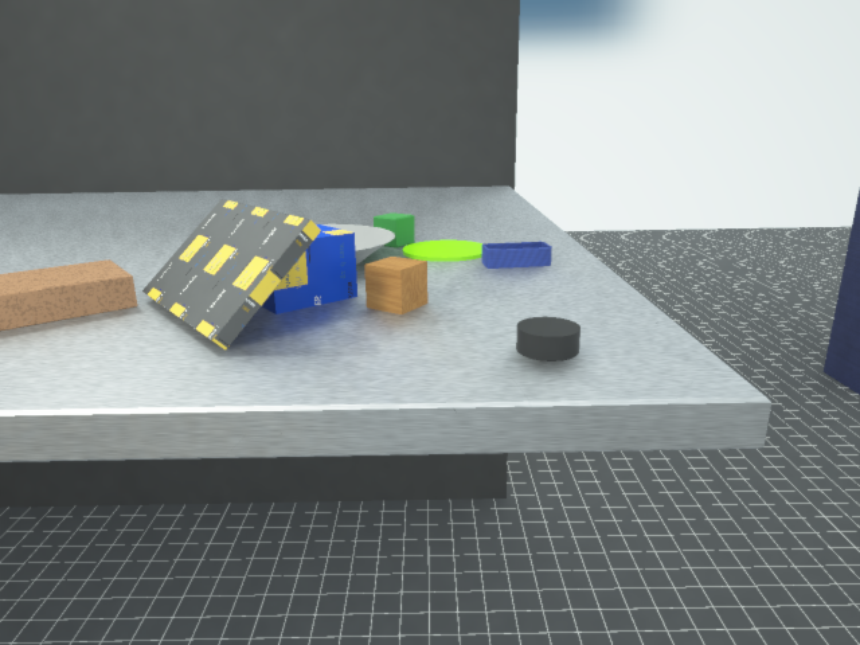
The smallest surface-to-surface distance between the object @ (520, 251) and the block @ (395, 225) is 117mm.
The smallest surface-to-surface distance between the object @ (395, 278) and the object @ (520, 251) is 128mm.
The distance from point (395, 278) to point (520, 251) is 183mm.
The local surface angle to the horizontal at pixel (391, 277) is 90 deg.
